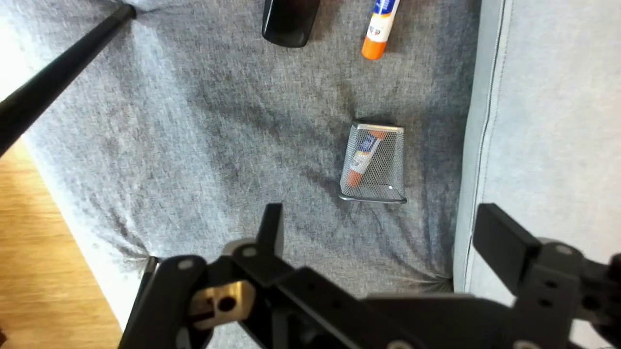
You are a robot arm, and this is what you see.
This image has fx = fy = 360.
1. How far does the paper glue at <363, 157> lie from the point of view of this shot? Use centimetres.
54.5 cm
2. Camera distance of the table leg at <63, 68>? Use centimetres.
34.1 cm
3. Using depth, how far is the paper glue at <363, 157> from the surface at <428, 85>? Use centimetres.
13.8 cm
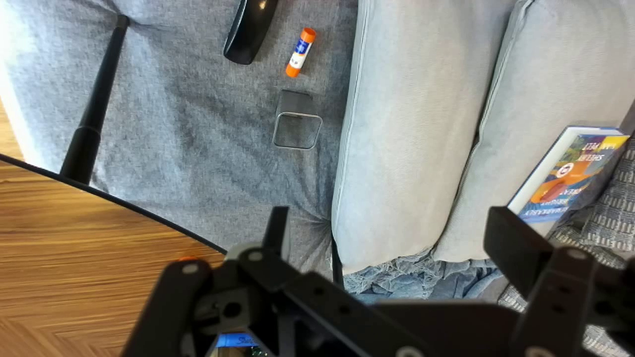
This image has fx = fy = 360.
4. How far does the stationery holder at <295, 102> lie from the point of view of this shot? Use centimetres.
83.6 cm
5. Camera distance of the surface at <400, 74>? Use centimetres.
65.2 cm
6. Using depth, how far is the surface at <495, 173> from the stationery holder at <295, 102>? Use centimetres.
46.5 cm
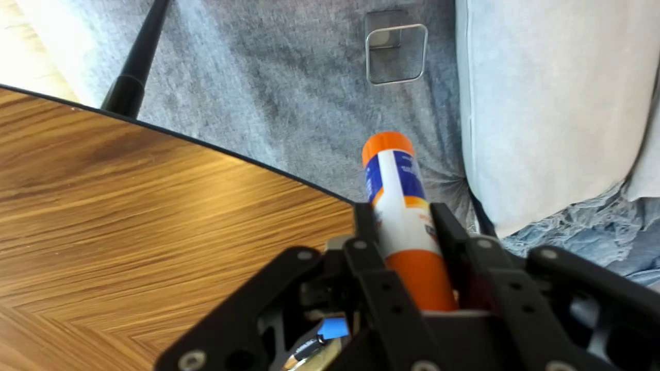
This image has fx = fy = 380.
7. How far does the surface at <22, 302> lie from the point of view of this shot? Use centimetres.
30.8 cm
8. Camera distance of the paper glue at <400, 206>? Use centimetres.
15.3 cm
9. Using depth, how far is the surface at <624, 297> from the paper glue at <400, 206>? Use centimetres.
7.6 cm
